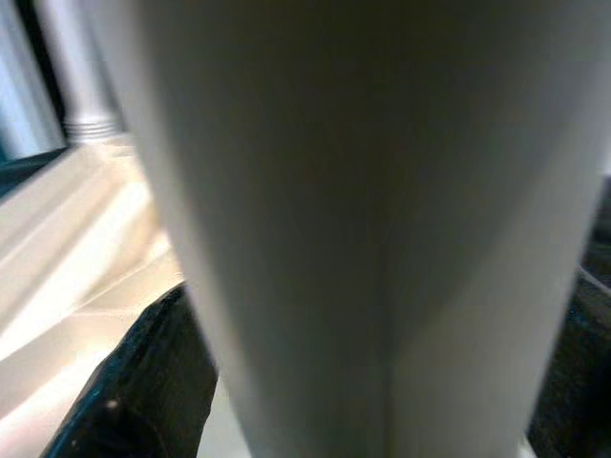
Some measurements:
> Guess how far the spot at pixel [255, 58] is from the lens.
1.8 inches
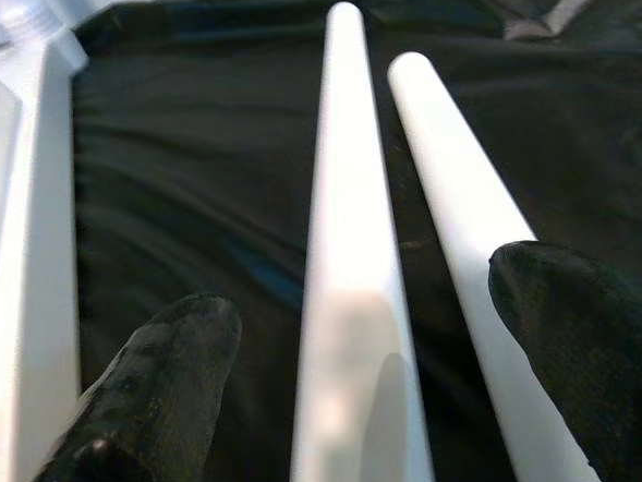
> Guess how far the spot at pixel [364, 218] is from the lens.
6.2 inches
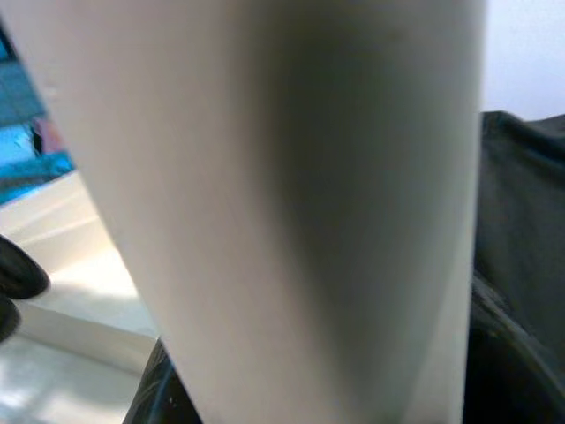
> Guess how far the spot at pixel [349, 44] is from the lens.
1.8 inches
